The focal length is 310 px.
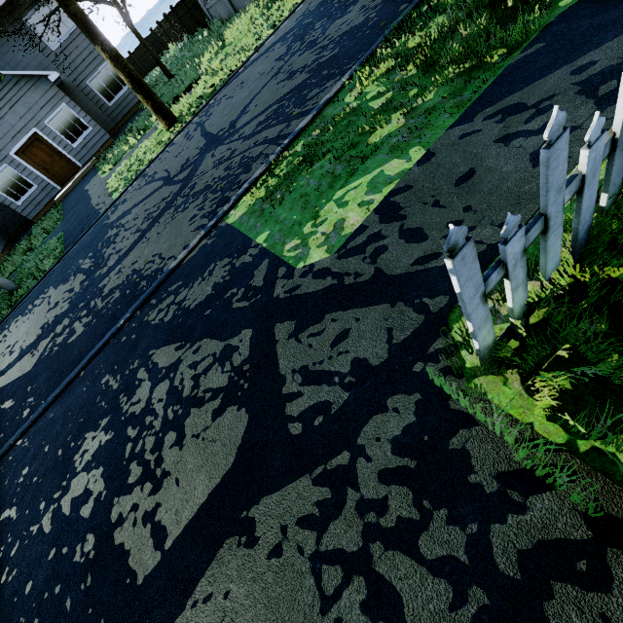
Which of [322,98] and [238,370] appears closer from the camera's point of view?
[238,370]

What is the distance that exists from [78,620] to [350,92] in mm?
6492

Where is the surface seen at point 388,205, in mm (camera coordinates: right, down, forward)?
(710, -970, 2859)

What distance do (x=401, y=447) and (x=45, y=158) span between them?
2122 centimetres

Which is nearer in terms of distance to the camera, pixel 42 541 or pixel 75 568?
pixel 75 568

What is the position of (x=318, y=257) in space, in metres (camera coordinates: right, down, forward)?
(0.07, -0.53, 3.04)

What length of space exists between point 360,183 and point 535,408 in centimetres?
267

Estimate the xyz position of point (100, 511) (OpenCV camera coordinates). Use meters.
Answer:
(-1.91, 1.81, 2.82)

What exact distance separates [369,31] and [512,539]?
7548 mm

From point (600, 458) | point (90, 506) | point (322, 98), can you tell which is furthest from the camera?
point (322, 98)

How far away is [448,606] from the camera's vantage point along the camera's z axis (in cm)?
132

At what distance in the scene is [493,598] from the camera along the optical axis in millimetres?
1265

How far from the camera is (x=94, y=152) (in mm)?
16359

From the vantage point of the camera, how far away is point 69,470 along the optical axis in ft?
11.4

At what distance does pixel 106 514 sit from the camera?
9.07ft

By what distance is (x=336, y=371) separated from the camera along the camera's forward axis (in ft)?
7.41

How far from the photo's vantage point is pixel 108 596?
7.59 ft

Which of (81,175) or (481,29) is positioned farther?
(81,175)

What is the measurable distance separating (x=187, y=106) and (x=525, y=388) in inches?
523

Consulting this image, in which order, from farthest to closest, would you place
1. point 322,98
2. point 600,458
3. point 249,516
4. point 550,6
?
1. point 322,98
2. point 550,6
3. point 249,516
4. point 600,458

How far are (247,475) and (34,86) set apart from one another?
811 inches

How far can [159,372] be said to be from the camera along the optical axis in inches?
139

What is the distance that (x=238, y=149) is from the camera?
20.4ft
